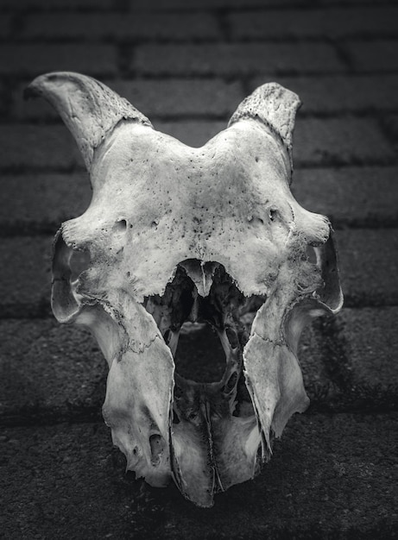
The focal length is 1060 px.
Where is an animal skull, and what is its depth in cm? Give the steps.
Pixel: (192, 276)
Endpoints: (110, 90), (224, 486)
Span in the image = √((224 − 110)² + (486 − 90)²) = 412 px
True span ≈ 19.3 cm
Depth = focal length × true span ÷ span in the image = 1060 × 19.3 ÷ 412 = 49.7 cm
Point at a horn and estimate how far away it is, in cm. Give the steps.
Pixel: (85, 108)
Endpoints: (35, 78), (151, 126)
Span in the image = √((151 − 35)² + (126 − 78)²) = 126 px
True span ≈ 6.7 cm
Depth = focal length × true span ÷ span in the image = 1060 × 6.7 ÷ 126 = 56.4 cm
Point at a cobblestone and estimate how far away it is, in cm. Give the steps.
Pixel: (236, 59)
Endpoints: (133, 60), (337, 59)
Span in the image = √((337 − 133)² + (60 − 59)²) = 204 px
True span ≈ 18.1 cm
Depth = focal length × true span ÷ span in the image = 1060 × 18.1 ÷ 204 = 94.0 cm
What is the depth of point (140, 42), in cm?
97.7
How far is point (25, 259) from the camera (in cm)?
68.7
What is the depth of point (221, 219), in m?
0.49
